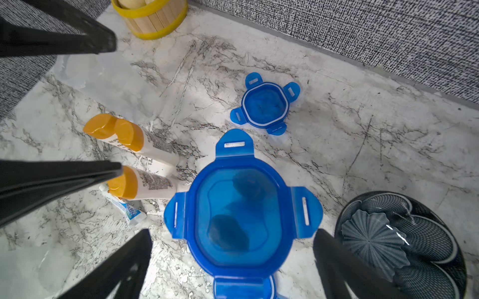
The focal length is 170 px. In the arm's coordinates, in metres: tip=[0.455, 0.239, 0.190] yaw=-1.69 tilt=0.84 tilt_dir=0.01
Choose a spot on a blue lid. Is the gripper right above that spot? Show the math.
Blue lid: pixel (241, 215)
Where the gripper would land: (241, 233)
Gap right in the picture ≈ 0.000 m
Gap up in the picture ≈ 0.012 m
Picture right, in the arm's axes = (cos(yaw), sin(yaw)) = (cos(-1.69), sin(-1.69)) = (-0.119, -0.993)
Picture up, in the arm's axes = (-sin(yaw), cos(yaw)) = (0.993, -0.119)
Move = gap right × picture right + gap up × picture up = 0.000 × (-0.119, -0.993) + 0.012 × (0.993, -0.119) = (0.012, -0.001) m
New position = tip + move = (0.455, 0.239) + (0.012, -0.001) = (0.467, 0.238) m
Distance to move = √(0.012² + (-0.001)²) = 0.012 m
Lined up (within 0.02 m)? 0.012 < 0.02, so yes
